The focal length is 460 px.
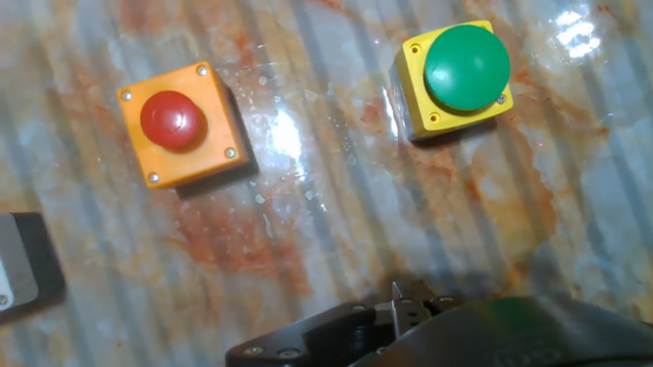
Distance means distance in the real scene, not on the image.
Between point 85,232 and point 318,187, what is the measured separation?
8.12 inches

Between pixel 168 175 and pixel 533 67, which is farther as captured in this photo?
pixel 533 67

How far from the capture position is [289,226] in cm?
40.7

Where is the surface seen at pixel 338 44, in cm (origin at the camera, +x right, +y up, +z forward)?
(0.5, 12.6, 41.3)

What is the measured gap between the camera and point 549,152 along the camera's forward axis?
414 mm

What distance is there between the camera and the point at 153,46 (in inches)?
16.10

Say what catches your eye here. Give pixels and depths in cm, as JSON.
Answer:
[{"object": "grey box", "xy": [15, 270], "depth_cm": 34.4}, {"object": "orange box", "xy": [183, 123], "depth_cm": 32.1}, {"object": "yellow box", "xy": [456, 75], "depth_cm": 32.6}]

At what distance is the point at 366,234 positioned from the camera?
0.408 metres

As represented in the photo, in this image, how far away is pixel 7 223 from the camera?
1.161ft

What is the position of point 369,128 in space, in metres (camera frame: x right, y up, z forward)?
(0.033, 0.050, 0.411)

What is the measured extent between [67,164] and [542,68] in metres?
0.428

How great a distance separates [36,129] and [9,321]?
0.550 feet

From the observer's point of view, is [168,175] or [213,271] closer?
[168,175]

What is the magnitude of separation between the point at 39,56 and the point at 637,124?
1.756 feet

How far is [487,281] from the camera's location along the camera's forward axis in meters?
0.409

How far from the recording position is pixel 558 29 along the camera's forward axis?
41.8 centimetres

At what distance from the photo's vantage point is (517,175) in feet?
1.356
